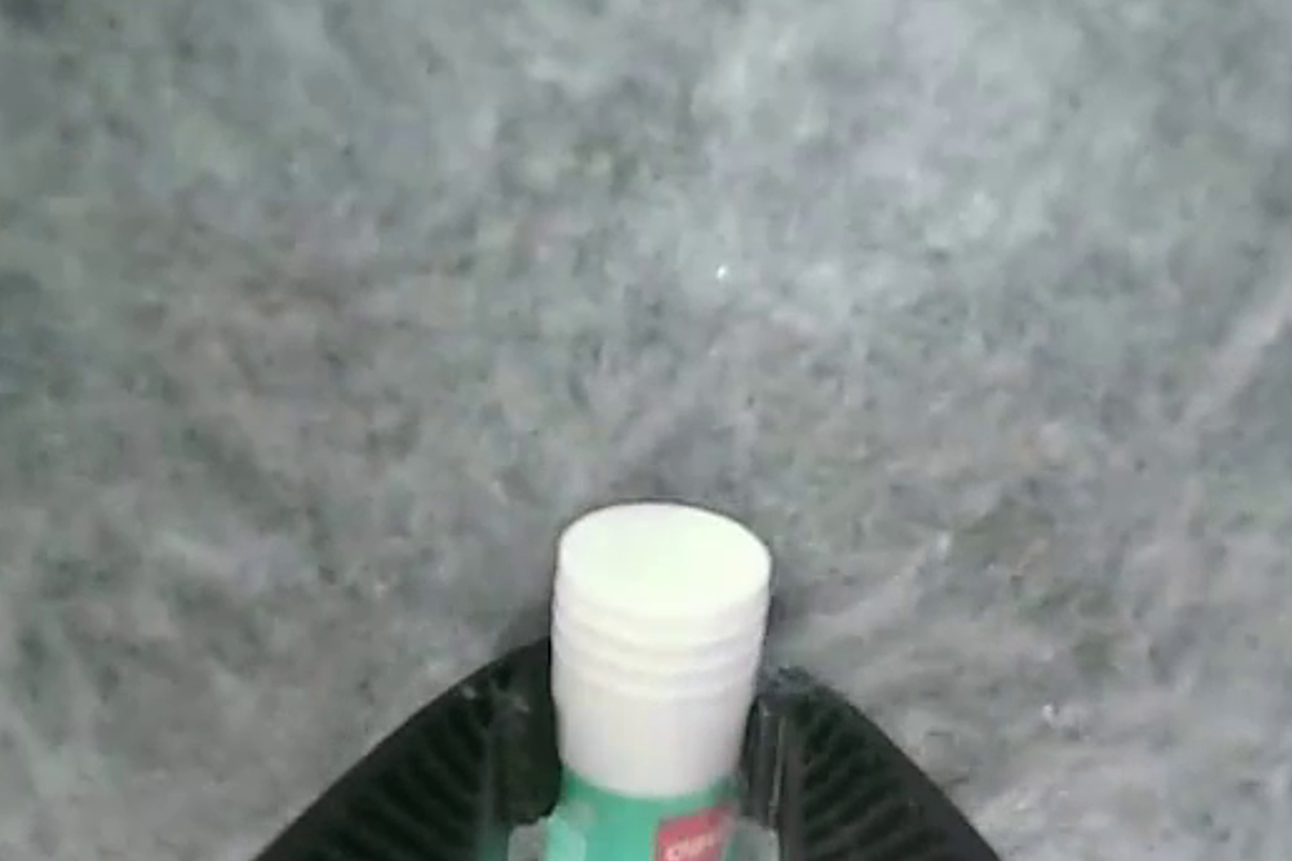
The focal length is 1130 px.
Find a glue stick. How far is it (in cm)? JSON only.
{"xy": [664, 586], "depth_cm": 10.8}
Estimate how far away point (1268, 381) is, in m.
0.104
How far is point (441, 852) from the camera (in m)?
0.101
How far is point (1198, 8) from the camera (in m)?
0.091
